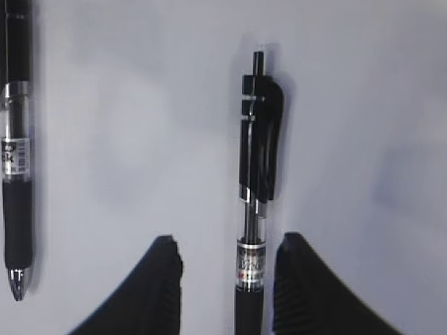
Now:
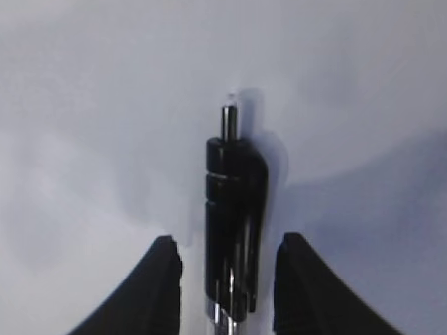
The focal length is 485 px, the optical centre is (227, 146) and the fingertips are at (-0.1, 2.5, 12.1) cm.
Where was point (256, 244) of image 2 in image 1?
[275, 148]
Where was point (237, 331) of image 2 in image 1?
[261, 210]
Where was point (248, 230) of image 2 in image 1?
[270, 135]
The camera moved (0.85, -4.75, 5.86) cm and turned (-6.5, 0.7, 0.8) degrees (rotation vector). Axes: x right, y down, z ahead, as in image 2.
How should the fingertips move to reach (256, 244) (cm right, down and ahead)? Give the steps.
Same point in image 1: (275, 148)
Lens distortion: small
Corrected for the turn = (275, 148) rotated by (6.5, -0.7, -0.8) degrees = (269, 92)
Shift in y = 92 - 244 = -152 px
Pixels from centre = 92 - 146 = -54 px
Depth = (focal length · move down - pixels from centre · move ahead) / shift = (485 · (-4.75) - (-54) · 5.86) / (-152) = (-2303.75 - (-316.44)) / (-152) = -1987.31 / (-152) = 13.1 cm
Right of the camera = (x - centre x) · depth / focal length = (256 - 227) · 13.1 / 485 = 0.8 cm
Down from the camera = (y - centre y) · depth / focal length = (244 - 146) · 13.1 / 485 = 2.6 cm
From the fingertips = (right, down, depth) - fingertips = (0.8, 2.6, 13.1) - (-0.1, 2.5, 12.1) = (0.9, 0.1, 1.0) cm
Between the fingers? maybe
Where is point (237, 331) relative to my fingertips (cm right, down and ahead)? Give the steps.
Same point in image 1: (261, 210)
Lens distortion: small
Corrected for the turn = (261, 210) rotated by (6.5, -0.7, -0.8) degrees = (255, 154)
Shift in y = 154 - 331 = -177 px
Pixels from centre = 154 - 146 = 8 px
Depth = (focal length · move down - pixels from centre · move ahead) / shift = (485 · (-4.75) - 8 · 5.86) / (-177) = (-2303.75 - 46.88) / (-177) = -2350.63 / (-177) = 13.3 cm
Right of the camera = (x - centre x) · depth / focal length = (237 - 227) · 13.3 / 485 = 0.3 cm
Down from the camera = (y - centre y) · depth / focal length = (331 - 146) · 13.3 / 485 = 5.1 cm
From the fingertips = (right, down, depth) - fingertips = (0.3, 5.1, 13.3) - (-0.1, 2.5, 12.1) = (0.4, 2.6, 1.2) cm
Between the fingers? no
